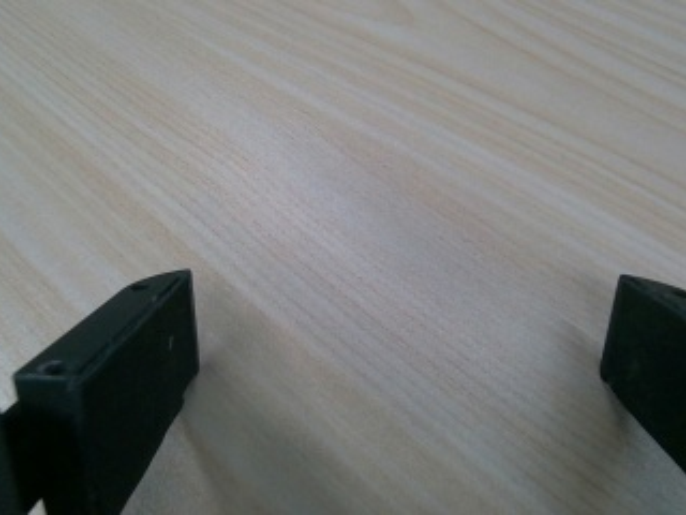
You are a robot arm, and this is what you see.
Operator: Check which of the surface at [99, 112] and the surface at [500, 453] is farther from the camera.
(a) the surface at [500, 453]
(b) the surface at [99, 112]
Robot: b
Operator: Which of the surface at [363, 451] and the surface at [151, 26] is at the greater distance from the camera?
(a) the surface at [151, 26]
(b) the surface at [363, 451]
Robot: a
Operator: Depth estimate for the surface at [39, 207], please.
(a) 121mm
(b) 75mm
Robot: a
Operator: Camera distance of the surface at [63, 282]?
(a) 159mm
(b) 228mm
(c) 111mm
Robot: c
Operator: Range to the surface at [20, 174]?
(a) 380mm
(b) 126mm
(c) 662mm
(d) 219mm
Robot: b
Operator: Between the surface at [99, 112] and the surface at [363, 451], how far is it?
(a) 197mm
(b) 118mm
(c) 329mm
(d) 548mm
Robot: b
